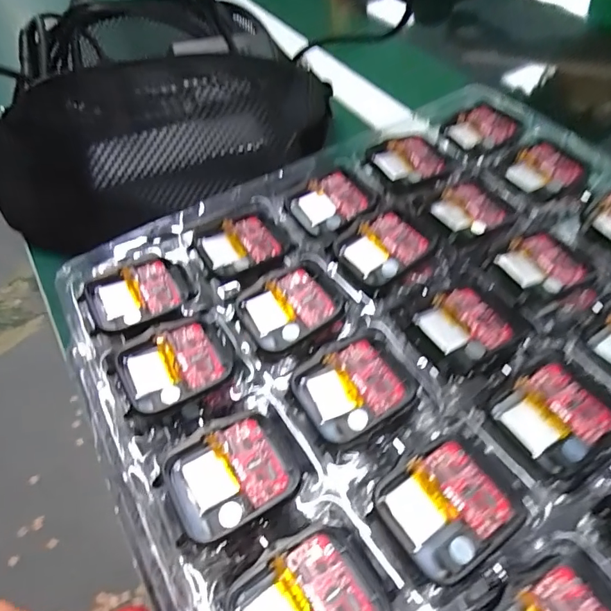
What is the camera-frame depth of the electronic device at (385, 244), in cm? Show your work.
Edges: (354, 276), (412, 223)
True span across the view ≈ 3.8 cm
Apparent span = √((412 - 354)² + (276 - 223)²) = 79 px
Focal length ≈ 470 px
Depth = focal length × true span / apparent span = 470 × 3.8 / 79 = 22.6 cm
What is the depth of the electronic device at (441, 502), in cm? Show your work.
Edges: (401, 545), (503, 467)
True span across the view ≈ 4.3 cm
Apparent span = √((503 - 401)² + (545 - 467)²) = 128 px
Depth = focal length × true span / apparent span = 470 × 4.3 / 128 = 15.8 cm
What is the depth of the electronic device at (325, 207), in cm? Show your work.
Edges: (299, 224), (358, 184)
True span across the view ≈ 3.8 cm
Apparent span = √((358 - 299)² + (224 - 184)²) = 71 px
Depth = focal length × true span / apparent span = 470 × 3.8 / 71 = 25.2 cm
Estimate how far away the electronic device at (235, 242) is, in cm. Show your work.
Edges: (204, 259), (274, 232)
True span across the view ≈ 3.8 cm
Apparent span = √((274 - 204)² + (259 - 232)²) = 75 px
Depth = focal length × true span / apparent span = 470 × 3.8 / 75 = 23.8 cm
